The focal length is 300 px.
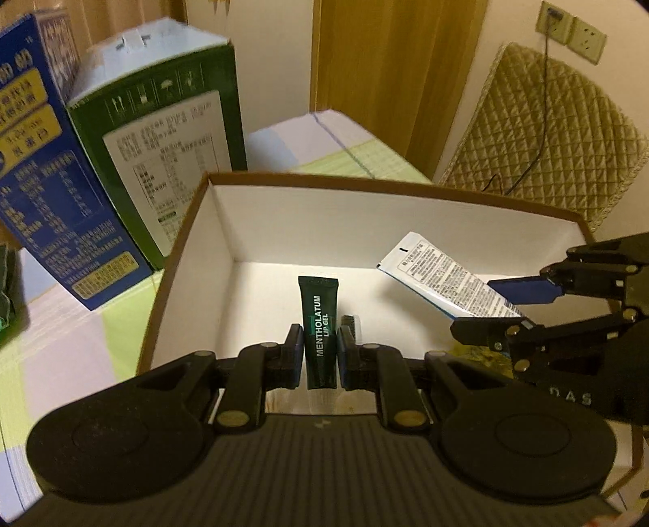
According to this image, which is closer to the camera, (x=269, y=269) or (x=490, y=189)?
(x=269, y=269)

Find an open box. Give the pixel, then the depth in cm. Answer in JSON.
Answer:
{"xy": [366, 191], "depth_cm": 21.5}

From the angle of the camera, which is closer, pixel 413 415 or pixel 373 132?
pixel 413 415

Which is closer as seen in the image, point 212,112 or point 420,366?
point 420,366

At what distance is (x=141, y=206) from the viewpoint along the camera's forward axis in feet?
0.721

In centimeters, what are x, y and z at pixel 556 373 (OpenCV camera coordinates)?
(9.3, 4.5, 8.6)

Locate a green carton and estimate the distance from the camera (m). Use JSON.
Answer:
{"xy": [162, 133], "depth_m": 0.186}

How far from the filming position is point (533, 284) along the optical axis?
0.153m

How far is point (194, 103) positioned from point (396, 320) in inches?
9.88

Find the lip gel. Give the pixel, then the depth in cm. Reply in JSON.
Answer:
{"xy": [319, 324], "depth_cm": 15.8}

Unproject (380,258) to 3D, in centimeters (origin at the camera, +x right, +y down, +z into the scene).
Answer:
(5.6, -0.1, 28.4)

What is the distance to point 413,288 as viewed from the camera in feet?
0.594

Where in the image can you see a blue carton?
(44, 170)

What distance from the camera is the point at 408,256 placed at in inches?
7.63

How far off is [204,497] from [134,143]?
0.220 m

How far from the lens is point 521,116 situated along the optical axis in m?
0.529

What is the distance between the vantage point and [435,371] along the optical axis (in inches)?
3.19

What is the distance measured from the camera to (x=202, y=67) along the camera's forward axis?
16.6 centimetres

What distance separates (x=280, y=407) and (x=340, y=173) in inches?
11.45

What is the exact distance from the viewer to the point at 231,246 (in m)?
0.276

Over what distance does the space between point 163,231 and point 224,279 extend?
76 millimetres
